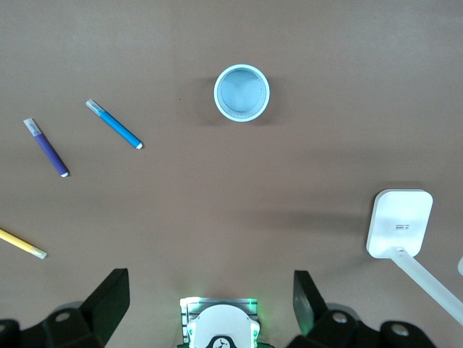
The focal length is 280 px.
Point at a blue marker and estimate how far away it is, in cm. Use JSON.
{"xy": [94, 106], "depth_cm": 55.2}
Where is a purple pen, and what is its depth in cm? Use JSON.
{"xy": [39, 137], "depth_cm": 56.8}
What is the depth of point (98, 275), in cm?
68.7
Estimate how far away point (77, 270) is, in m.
0.68
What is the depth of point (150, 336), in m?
0.75
